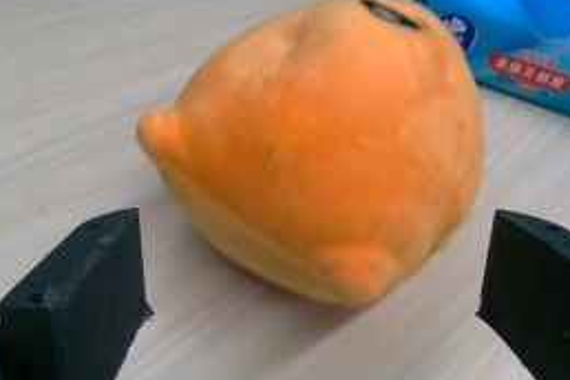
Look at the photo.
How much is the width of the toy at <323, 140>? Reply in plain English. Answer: The true width of the toy at <323, 140> is 0.126 m.
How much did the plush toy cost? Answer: Can't tell from the photo
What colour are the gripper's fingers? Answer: The gripper's fingers are black.
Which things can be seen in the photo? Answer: Plush toy, blue package, gripper fingers, light tabletop
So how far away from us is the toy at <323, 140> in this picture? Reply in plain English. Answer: Measured from the camera, the toy at <323, 140> is 0.158 m away.
